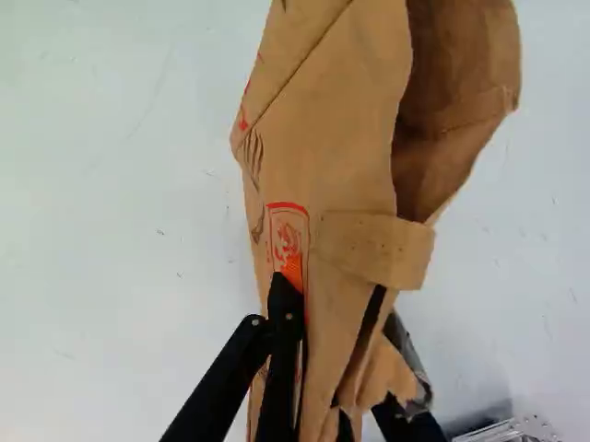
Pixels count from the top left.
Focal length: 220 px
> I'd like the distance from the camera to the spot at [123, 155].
Estimated at 42.1 cm.
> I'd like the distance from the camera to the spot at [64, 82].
Estimated at 40.2 cm.
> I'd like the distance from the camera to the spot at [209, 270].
Estimated at 45.4 cm.
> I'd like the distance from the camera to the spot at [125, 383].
Estimated at 50.6 cm.
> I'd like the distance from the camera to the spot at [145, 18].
Estimated at 38.1 cm.
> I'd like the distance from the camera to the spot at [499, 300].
Estimated at 44.6 cm.
